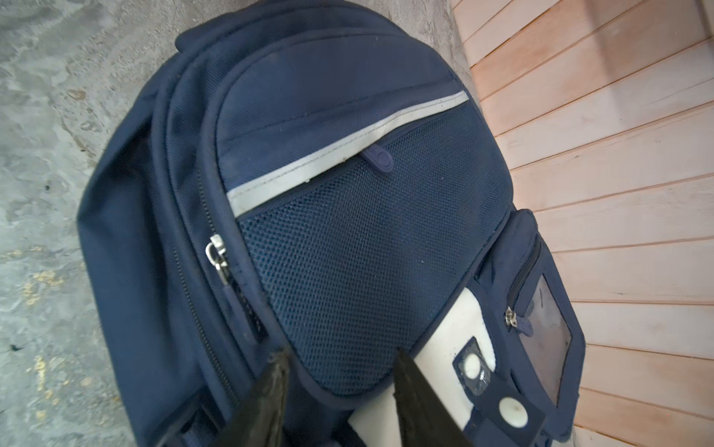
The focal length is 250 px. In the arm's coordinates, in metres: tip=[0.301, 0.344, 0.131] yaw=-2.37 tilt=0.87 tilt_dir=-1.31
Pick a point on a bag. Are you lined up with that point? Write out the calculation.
Bag: pixel (259, 241)
Spot straight below the gripper: (324, 355)
Gap right in the picture ≈ -0.030 m
Gap up in the picture ≈ 0.041 m
Picture right, in the arm's axes = (cos(yaw), sin(yaw)) = (cos(-2.37), sin(-2.37)) = (-0.717, -0.697)
Picture up, in the arm's axes = (-sin(yaw), cos(yaw)) = (0.697, -0.717)
Move = gap right × picture right + gap up × picture up = -0.030 × (-0.717, -0.697) + 0.041 × (0.697, -0.717) = (0.050, -0.008) m
Target = tip + move = (0.301, 0.344) + (0.050, -0.008) = (0.351, 0.336) m
Length of the move = √(0.050² + (-0.008)²) = 0.051 m
Lined up (within 0.02 m)? 0.051 ≥ 0.02, so no
